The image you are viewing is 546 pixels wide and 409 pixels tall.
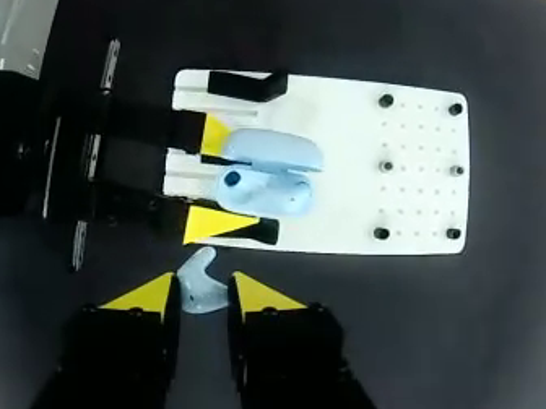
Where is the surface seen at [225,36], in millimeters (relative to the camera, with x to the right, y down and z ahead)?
(-43, -162, 302)

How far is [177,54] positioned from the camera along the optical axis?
0.985 ft

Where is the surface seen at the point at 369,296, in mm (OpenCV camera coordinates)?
(93, 89, 312)

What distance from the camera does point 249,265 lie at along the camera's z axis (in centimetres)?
30.6

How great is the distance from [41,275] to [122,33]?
0.272 m

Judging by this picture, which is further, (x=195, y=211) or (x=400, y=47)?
(x=400, y=47)

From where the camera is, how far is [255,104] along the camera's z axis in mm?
299

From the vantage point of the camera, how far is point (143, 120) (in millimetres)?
165

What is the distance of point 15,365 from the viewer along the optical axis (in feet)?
0.964

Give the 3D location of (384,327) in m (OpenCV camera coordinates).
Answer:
(0.113, 0.123, 0.314)

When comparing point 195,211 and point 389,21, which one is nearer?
point 195,211

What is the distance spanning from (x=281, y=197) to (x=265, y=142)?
1.06 inches

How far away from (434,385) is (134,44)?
49.3cm

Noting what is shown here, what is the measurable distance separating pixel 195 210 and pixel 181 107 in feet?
0.543

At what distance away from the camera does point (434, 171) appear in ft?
1.014

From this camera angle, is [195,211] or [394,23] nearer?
[195,211]

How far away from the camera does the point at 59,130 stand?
150 millimetres

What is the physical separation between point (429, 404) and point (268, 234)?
11.56 inches

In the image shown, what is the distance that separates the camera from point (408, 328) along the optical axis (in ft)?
1.036

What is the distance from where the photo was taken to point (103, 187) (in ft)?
0.540

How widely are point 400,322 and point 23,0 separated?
0.489 meters
